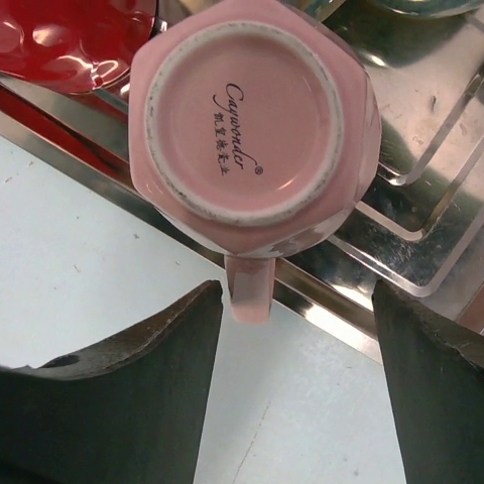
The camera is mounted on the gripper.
On which side should I place a label so it stays clear of the red mug seen at (66, 45), left or right?
right

If someone at the camera is told to take the leftmost of the two, which do they pick, the red mug seen at (66, 45) or the pink mug seen at (256, 120)?
the red mug

With one ping from a sonar on the camera, would it pick up the echo off the pink mug seen at (256, 120) before the one off the red mug seen at (66, 45)?
yes

If the photo is revealed on screen with an upward wipe, which of the pink handle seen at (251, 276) or the pink mug seen at (256, 120) shows up first?
the pink handle

